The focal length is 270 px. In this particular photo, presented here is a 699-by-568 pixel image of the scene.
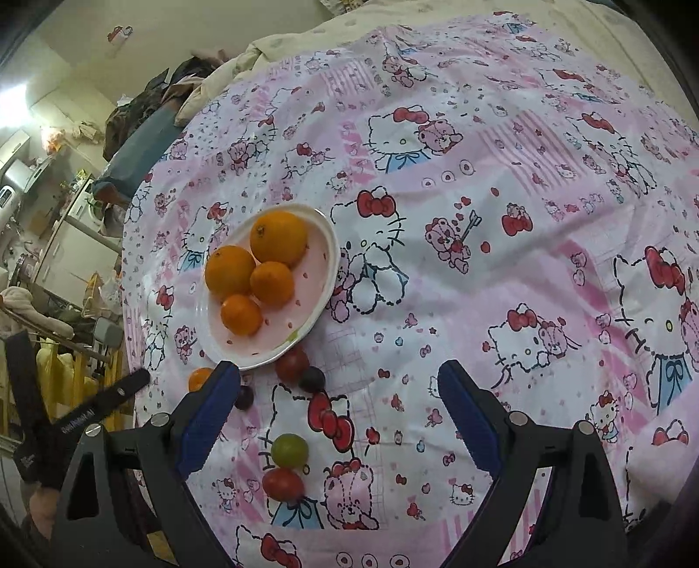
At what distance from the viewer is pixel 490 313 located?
18.3 cm

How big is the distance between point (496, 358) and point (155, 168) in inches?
26.43

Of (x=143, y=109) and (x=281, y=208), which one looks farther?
(x=143, y=109)

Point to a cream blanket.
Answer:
[279,39]

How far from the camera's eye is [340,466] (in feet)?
0.583

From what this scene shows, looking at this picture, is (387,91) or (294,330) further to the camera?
(387,91)

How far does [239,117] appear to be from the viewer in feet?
1.523

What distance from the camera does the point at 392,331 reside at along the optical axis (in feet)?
0.692

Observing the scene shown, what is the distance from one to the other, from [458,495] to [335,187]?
0.325 metres

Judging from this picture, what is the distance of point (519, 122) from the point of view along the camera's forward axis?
0.198 m

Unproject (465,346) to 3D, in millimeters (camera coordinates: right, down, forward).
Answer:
(93, 41, 179)

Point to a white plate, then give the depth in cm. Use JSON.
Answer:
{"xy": [325, 244], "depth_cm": 26.9}

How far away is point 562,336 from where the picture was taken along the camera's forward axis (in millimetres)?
145

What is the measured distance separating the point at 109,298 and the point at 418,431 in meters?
2.127

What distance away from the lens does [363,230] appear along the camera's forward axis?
0.854ft

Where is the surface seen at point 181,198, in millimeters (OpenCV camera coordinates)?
(-295, -173, 421)

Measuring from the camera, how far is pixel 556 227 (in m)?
0.164

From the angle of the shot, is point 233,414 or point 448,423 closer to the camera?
point 448,423

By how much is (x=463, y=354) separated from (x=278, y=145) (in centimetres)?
40.9
